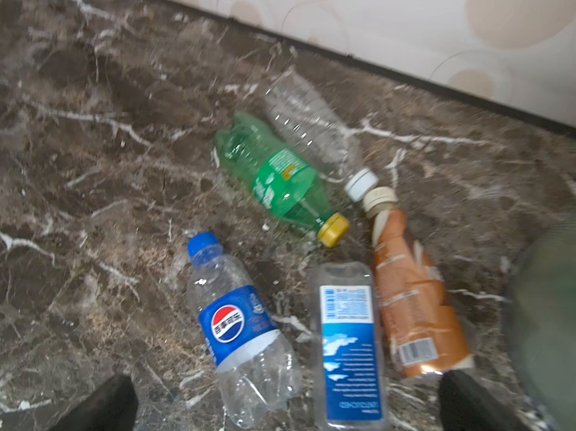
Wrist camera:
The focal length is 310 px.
How long is a straight line from the fingertips to the green bottle at <276, 174>, in mm? Leave out the unit. Answer: 216
Is the blue-capped bottle at <257, 365> or the blue cap at <204, 240> nearer my end effector? Answer: blue-capped bottle
